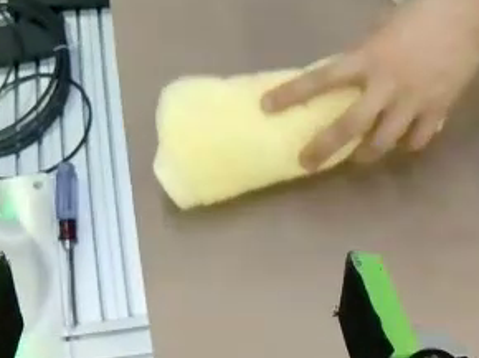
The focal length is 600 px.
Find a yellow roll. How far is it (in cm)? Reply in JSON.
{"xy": [223, 149], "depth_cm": 45.9}
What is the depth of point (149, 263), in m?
0.490
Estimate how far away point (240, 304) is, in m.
0.465
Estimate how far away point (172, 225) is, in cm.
50.4
